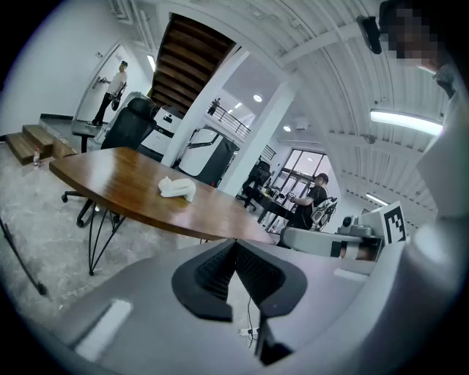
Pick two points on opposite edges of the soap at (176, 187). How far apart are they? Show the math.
Actual size ~ 15.7 cm
Edge pixels: (157, 184), (195, 191)
Size in pixels = sqrt((195 - 157)**2 + (191 - 184)**2) = 39 px
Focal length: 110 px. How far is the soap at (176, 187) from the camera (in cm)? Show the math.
Depth = focal length * actual size / size in pixels = 110 * 15.7 / 39 = 44.3 cm
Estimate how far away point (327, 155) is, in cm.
251.5
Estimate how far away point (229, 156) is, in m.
1.771
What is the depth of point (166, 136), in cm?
166.4
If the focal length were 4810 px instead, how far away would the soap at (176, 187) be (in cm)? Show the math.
Depth = focal length * actual size / size in pixels = 4810 * 15.7 / 39 = 1936.3 cm
